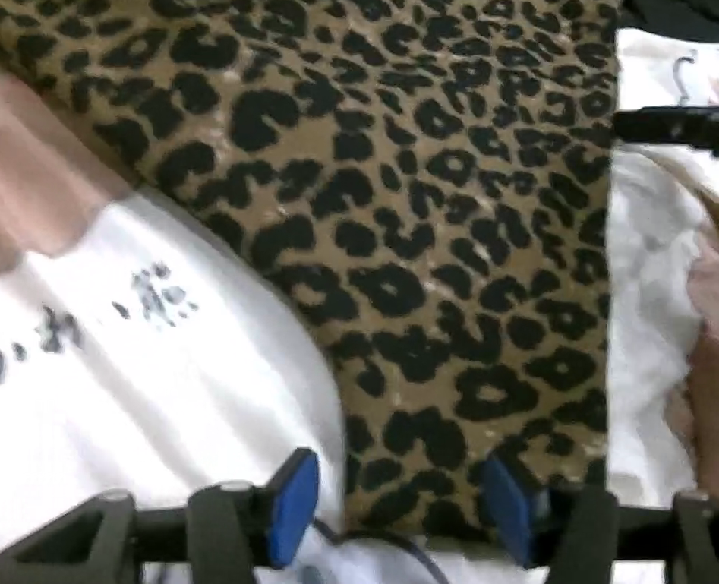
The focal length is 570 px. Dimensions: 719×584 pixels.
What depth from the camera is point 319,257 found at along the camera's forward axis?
0.209 m

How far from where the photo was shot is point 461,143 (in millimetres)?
264

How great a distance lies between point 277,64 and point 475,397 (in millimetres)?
161

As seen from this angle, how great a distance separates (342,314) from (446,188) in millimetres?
83

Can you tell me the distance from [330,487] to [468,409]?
6.0 centimetres

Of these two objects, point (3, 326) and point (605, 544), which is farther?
point (3, 326)

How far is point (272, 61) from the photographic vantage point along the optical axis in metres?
0.224

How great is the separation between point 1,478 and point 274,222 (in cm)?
13.8

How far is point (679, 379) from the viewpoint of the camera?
0.892 feet

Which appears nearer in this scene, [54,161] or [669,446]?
[54,161]

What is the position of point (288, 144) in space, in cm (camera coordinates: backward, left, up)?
(-21.3, 2.8, 5.8)

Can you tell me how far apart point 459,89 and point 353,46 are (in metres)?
0.059

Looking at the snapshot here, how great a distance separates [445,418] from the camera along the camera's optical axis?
204 millimetres

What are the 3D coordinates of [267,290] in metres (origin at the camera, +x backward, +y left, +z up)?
(-0.218, 0.036, 0.001)

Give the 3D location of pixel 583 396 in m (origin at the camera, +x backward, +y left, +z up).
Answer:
(-0.215, -0.092, -0.043)

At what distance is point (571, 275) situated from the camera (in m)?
0.246

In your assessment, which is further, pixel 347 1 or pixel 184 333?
pixel 347 1

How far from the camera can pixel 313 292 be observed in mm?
203

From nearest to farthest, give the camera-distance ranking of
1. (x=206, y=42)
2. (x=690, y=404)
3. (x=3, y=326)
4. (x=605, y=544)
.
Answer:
(x=605, y=544) → (x=3, y=326) → (x=206, y=42) → (x=690, y=404)

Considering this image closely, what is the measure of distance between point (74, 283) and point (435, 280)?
0.470 ft

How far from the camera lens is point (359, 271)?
213mm

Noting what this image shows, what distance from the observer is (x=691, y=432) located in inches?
10.43

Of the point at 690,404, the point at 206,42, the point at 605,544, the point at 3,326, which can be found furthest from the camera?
the point at 690,404
